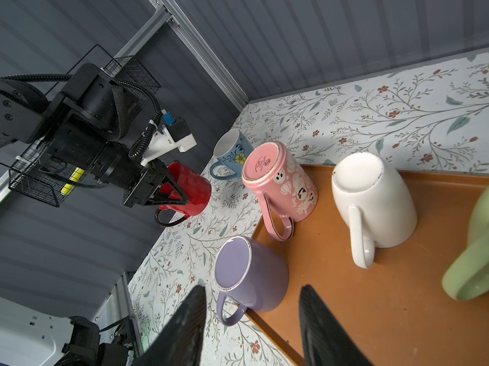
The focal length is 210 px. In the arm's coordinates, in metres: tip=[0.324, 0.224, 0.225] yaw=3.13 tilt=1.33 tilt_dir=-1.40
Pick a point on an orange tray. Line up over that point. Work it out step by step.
Orange tray: at (405, 323)
Spot straight below the gripper: (373, 360)
Error right in the picture ≈ 0.041 m
Error up in the picture ≈ 0.025 m
Picture right, in the arm's axes = (cos(yaw), sin(yaw)) = (cos(3.13), sin(3.13)) = (-1.000, 0.012)
Picture up, in the arm's axes = (-sin(yaw), cos(yaw)) = (-0.012, -1.000)
Move = error right × picture right + error up × picture up = 0.041 × (-1.000, 0.012) + 0.025 × (-0.012, -1.000) = (-0.041, -0.025) m
Goal = tip + move = (0.324, 0.224) + (-0.041, -0.025) = (0.283, 0.199) m
Length of the move = √((-0.041)² + (-0.025)²) = 0.048 m
Lined up already (within 0.02 m)? 0.048 ≥ 0.02, so no
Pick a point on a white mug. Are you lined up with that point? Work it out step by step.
White mug: at (372, 197)
Spot straight below the gripper: (373, 360)
Error right in the picture ≈ 0.064 m
Error up in the picture ≈ 0.106 m
Picture right, in the arm's axes = (cos(yaw), sin(yaw)) = (cos(3.13), sin(3.13)) = (-1.000, 0.012)
Picture up, in the arm's axes = (-sin(yaw), cos(yaw)) = (-0.012, -1.000)
Move = error right × picture right + error up × picture up = 0.064 × (-1.000, 0.012) + 0.106 × (-0.012, -1.000) = (-0.065, -0.105) m
Goal = tip + move = (0.324, 0.224) + (-0.065, -0.105) = (0.259, 0.119) m
Length of the move = √((-0.065)² + (-0.105)²) = 0.123 m
Lined up (within 0.02 m)? 0.123 ≥ 0.02, so no
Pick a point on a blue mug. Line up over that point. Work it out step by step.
Blue mug: at (233, 149)
Spot straight below the gripper: (373, 360)
Error right in the picture ≈ -0.133 m
Error up in the picture ≈ 0.326 m
Picture right, in the arm's axes = (cos(yaw), sin(yaw)) = (cos(3.13), sin(3.13)) = (-1.000, 0.012)
Picture up, in the arm's axes = (-sin(yaw), cos(yaw)) = (-0.012, -1.000)
Move = error right × picture right + error up × picture up = -0.133 × (-1.000, 0.012) + 0.326 × (-0.012, -1.000) = (0.129, -0.328) m
Goal = tip + move = (0.324, 0.224) + (0.129, -0.328) = (0.453, -0.104) m
Length of the move = √(0.129² + (-0.328)²) = 0.352 m
Lined up already (within 0.02 m)? 0.352 ≥ 0.02, so no
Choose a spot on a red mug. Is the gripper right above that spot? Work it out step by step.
Red mug: at (191, 182)
Spot straight below the gripper: (373, 360)
Error right in the picture ≈ -0.206 m
Error up in the picture ≈ 0.249 m
Picture right, in the arm's axes = (cos(yaw), sin(yaw)) = (cos(3.13), sin(3.13)) = (-1.000, 0.012)
Picture up, in the arm's axes = (-sin(yaw), cos(yaw)) = (-0.012, -1.000)
Move = error right × picture right + error up × picture up = -0.206 × (-1.000, 0.012) + 0.249 × (-0.012, -1.000) = (0.203, -0.251) m
Goal = tip + move = (0.324, 0.224) + (0.203, -0.251) = (0.527, -0.027) m
Length of the move = √(0.203² + (-0.251)²) = 0.323 m
Lined up (within 0.02 m)? 0.323 ≥ 0.02, so no
